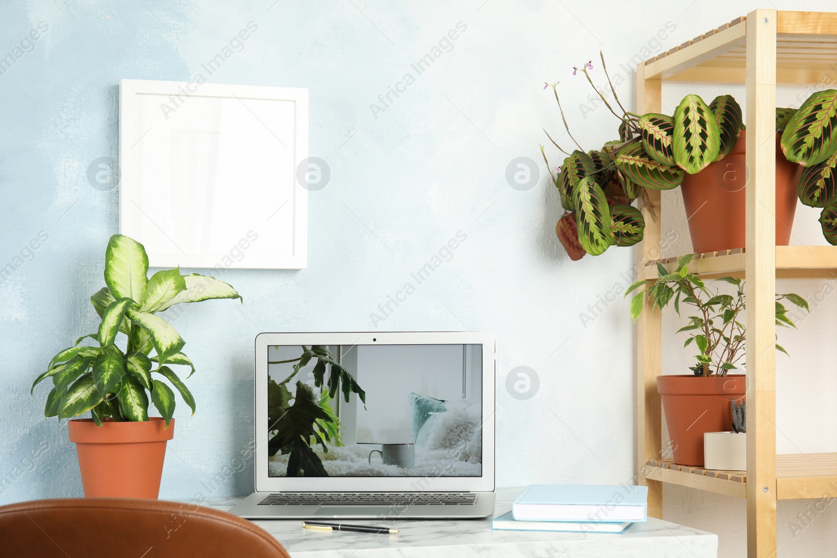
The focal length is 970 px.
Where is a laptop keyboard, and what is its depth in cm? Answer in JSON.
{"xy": [369, 499], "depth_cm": 130.7}
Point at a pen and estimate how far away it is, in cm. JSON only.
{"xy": [347, 527], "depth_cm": 118.7}
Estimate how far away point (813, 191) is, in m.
1.299
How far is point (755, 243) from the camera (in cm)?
127.2
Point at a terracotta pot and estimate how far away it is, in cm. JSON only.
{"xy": [730, 200], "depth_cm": 136.4}
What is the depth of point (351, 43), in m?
1.485
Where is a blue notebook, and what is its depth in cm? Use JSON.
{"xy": [555, 524], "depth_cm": 119.4}
